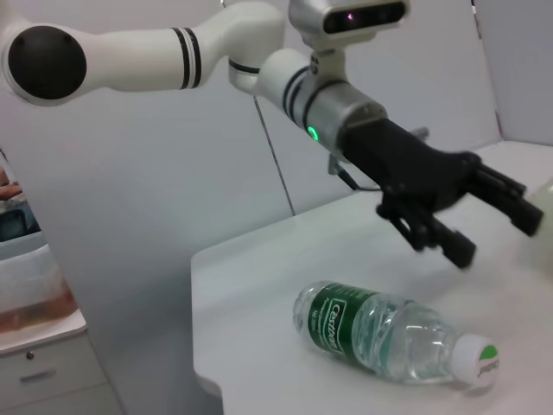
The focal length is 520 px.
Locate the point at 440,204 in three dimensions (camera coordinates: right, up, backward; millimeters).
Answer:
(122, 3, -405)

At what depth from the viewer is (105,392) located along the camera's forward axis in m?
1.442

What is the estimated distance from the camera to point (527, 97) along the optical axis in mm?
861

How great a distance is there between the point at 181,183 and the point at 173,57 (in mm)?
414

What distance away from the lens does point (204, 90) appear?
0.857m

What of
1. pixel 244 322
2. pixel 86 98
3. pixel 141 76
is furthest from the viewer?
pixel 86 98

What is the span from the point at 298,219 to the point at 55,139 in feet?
1.355

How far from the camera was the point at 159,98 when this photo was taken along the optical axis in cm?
84.9

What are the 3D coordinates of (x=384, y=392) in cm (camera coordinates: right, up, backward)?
(7.7, -14.0, -40.2)

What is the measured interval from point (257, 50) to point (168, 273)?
1.659 feet

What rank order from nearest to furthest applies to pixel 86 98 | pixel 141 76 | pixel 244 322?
pixel 141 76
pixel 244 322
pixel 86 98

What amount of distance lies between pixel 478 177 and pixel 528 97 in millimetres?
539

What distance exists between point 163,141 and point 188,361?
41.0 cm

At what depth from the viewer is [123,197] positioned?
34.57 inches

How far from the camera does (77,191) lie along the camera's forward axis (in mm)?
862

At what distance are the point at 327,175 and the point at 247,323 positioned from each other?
0.414 metres

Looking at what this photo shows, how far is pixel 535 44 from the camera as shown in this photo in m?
0.794

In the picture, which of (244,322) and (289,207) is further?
(289,207)

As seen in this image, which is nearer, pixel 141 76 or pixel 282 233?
pixel 141 76

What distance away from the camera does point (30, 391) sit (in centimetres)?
144.0

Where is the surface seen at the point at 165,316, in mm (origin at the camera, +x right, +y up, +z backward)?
(-210, -195, -945)

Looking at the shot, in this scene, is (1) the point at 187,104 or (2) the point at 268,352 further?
(1) the point at 187,104

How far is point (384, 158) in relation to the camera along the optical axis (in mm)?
416
